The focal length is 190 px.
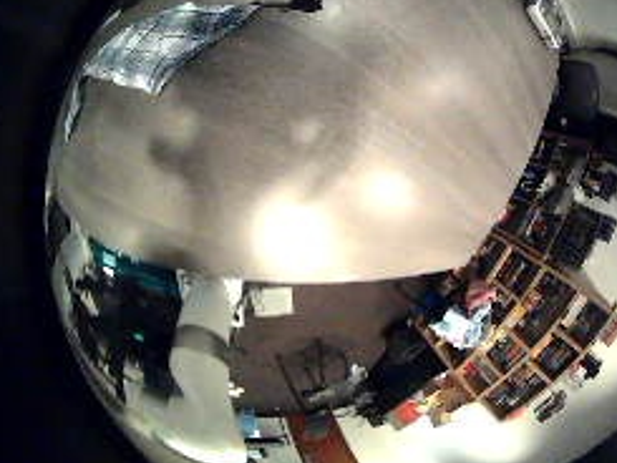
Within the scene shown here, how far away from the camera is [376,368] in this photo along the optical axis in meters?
2.21

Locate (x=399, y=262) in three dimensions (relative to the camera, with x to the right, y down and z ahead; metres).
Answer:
(0.162, 0.062, 0.320)

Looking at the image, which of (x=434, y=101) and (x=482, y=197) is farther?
(x=482, y=197)

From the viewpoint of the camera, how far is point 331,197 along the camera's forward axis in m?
0.24

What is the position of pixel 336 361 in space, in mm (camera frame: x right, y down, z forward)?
(203, 1511, 2010)

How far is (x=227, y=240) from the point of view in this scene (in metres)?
0.26

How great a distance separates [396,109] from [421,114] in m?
0.04

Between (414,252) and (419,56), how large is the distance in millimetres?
326

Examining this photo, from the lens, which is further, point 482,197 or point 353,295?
point 353,295

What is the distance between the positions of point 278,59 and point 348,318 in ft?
5.93

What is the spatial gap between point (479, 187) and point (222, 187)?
0.43m

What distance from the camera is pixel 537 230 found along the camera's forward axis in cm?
81.2

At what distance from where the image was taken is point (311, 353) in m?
1.84

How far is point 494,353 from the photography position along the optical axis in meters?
1.04

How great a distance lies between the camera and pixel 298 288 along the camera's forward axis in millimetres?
1365

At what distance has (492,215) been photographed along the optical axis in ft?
1.00

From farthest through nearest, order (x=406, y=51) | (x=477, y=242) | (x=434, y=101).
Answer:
(x=477, y=242)
(x=434, y=101)
(x=406, y=51)
